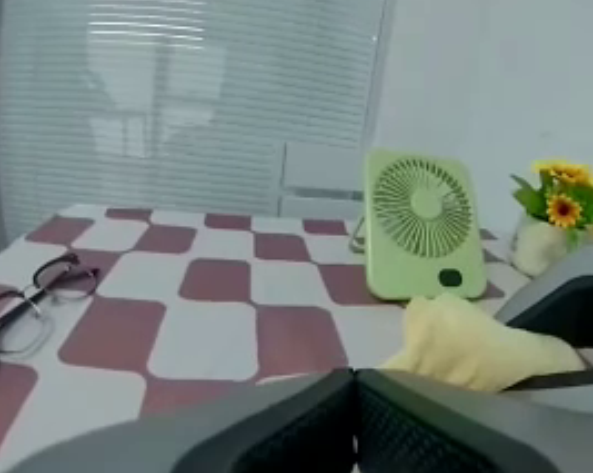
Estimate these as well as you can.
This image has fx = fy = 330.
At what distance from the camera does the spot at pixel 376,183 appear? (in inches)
It's roughly 13.0 in from the lens.
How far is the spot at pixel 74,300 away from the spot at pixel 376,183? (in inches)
Best guess: 11.7 in.
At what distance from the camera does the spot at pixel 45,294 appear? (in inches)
About 10.3 in from the camera.
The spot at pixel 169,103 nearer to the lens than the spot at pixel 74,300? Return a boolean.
False
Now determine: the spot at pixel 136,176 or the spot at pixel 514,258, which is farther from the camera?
The spot at pixel 136,176.
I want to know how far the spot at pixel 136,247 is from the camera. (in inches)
The depth is 14.5 in.
